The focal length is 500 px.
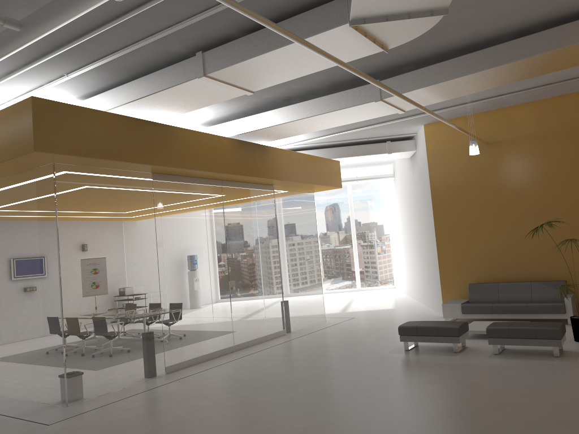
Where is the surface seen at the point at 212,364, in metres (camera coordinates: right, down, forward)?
(-1.31, 2.51, 8.50)

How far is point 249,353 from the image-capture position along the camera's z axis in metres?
9.19

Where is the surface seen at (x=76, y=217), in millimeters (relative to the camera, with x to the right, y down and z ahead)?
(-3005, 12, 7059)

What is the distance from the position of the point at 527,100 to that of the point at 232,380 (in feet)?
26.8

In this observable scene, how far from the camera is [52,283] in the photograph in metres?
6.84

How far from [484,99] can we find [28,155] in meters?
8.24

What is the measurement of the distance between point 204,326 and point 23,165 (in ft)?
13.1

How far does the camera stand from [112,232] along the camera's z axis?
24.7ft

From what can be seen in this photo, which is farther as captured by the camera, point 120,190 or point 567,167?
point 567,167

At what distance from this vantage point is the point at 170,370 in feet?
26.8

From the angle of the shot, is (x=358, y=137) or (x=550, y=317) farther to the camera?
(x=358, y=137)

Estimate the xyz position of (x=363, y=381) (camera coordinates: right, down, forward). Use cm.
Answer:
(98, 218, 663)

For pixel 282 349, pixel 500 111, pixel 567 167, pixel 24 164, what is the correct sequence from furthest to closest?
1. pixel 500 111
2. pixel 567 167
3. pixel 282 349
4. pixel 24 164

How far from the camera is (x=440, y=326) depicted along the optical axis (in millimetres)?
7951

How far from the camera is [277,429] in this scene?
202 inches

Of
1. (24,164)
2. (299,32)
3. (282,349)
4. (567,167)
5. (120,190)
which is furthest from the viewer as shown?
(567,167)

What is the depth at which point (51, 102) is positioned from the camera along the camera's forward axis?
6.40 m

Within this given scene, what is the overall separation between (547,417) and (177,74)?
5.78 metres

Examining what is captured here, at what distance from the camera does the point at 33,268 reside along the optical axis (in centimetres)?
710

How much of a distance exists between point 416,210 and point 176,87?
8.77 meters

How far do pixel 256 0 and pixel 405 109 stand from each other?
390 centimetres

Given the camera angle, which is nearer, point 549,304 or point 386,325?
point 549,304

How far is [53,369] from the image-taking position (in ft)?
22.3
